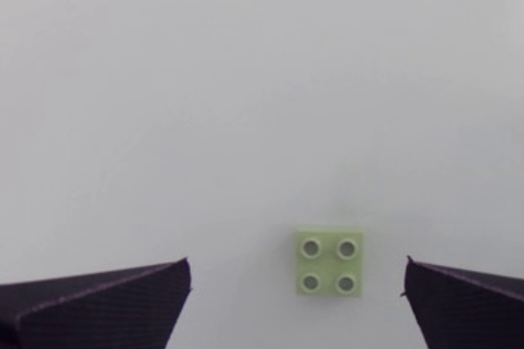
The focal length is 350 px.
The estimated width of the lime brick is 3.0 cm.
